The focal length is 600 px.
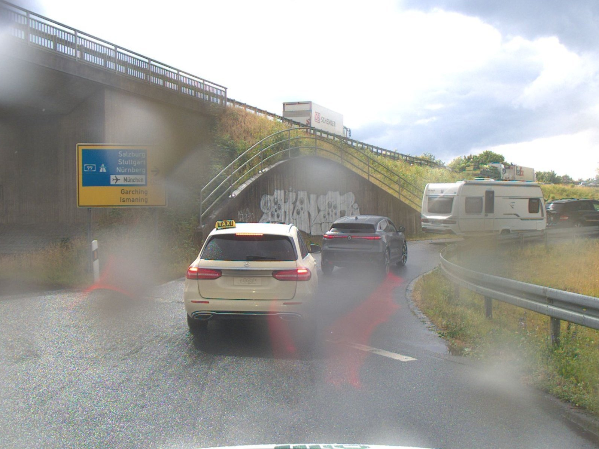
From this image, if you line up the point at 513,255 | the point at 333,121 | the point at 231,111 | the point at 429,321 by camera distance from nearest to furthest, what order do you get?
1. the point at 429,321
2. the point at 513,255
3. the point at 231,111
4. the point at 333,121

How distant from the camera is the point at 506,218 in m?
26.6

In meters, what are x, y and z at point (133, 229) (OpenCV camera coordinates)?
(-5.83, 0.16, 21.15)

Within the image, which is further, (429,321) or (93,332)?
(429,321)

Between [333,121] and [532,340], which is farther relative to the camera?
[333,121]

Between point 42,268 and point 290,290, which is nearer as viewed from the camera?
point 290,290

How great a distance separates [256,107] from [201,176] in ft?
40.9

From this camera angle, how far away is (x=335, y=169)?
2801cm

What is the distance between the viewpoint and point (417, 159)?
69775mm

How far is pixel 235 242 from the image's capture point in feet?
25.3

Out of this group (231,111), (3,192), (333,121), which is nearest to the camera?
(3,192)

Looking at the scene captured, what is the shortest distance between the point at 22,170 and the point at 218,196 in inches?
322

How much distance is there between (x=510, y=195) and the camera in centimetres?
2667

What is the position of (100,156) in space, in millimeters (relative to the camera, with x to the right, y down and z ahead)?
(-5829, -1902, 17620)

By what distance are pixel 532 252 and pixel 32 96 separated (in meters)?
18.5

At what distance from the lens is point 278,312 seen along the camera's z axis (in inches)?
295

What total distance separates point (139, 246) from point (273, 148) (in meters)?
9.04

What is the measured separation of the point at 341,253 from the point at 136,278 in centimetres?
536

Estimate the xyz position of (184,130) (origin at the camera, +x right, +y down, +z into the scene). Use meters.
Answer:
(-5.31, -4.15, 27.75)

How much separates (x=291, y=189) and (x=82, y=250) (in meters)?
9.45

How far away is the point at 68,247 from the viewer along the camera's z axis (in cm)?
2087

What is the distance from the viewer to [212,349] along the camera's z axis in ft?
24.3

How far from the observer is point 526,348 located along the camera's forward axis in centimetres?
672
